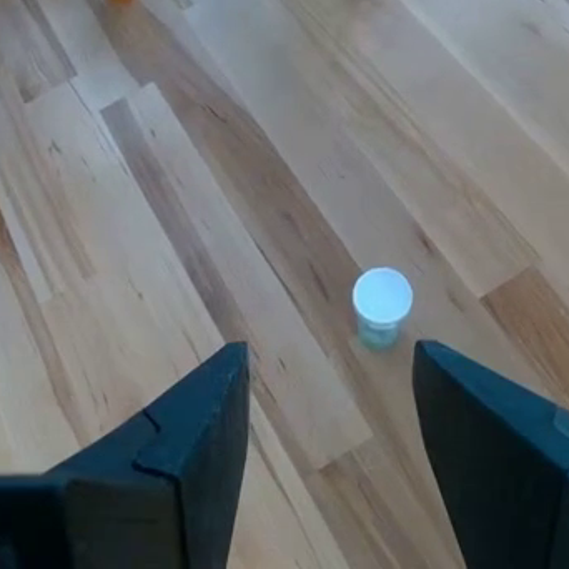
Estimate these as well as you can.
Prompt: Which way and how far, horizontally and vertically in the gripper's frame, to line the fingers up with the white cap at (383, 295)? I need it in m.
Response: 0.032 to the right and 0.040 down

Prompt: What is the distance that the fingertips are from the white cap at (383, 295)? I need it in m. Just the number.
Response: 0.138

